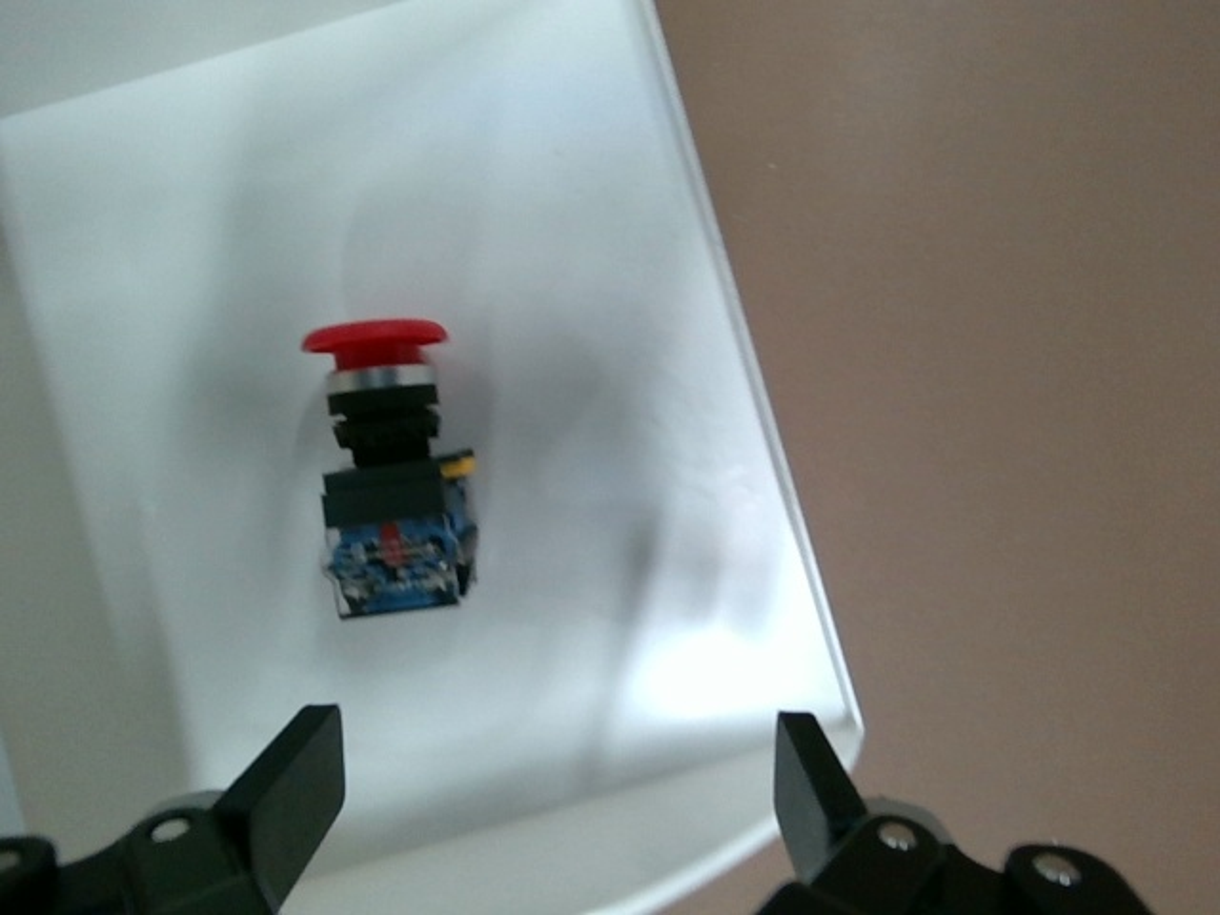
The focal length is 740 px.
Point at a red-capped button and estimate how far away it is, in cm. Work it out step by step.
Pixel: (363, 344)
Endpoints: (304, 350), (446, 336)
Size in the image = sqrt((446 - 304)^2 + (350 - 336)^2) = 143 px
Physical size: about 3.8 cm
Distance from the camera = focal length * physical size / size in the image = 740 * 3.8 / 143 = 19.7 cm
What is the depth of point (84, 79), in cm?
22.8
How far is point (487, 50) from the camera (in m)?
0.230
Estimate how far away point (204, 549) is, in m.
0.229
